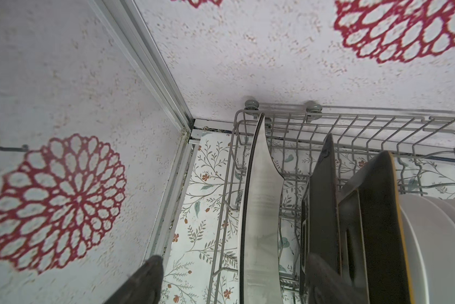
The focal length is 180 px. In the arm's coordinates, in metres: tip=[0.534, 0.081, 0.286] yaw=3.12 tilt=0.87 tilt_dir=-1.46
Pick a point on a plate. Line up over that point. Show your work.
Plate: at (449, 294)
Going straight down, the gripper lands at: (245, 257)
Error right in the picture: about 0.191 m
Error up in the picture: about -0.032 m
Picture right, in the arm's axes = (cos(yaw), sin(yaw)) = (cos(3.12), sin(3.12)) = (-1.000, 0.022)
Picture up, in the arm's axes = (-sin(yaw), cos(yaw)) = (-0.022, -1.000)
Move = error right * picture right + error up * picture up = 0.191 * (-1.000, 0.022) + (-0.032) * (-0.022, -1.000) = (-0.190, 0.036) m
Goal = tip + move = (0.534, 0.081) + (-0.190, 0.036) = (0.344, 0.117) m
Distance to move = sqrt((-0.190)^2 + 0.036^2) = 0.193 m
Lined up to begin with (within 0.02 m)? 0.193 >= 0.02, so no
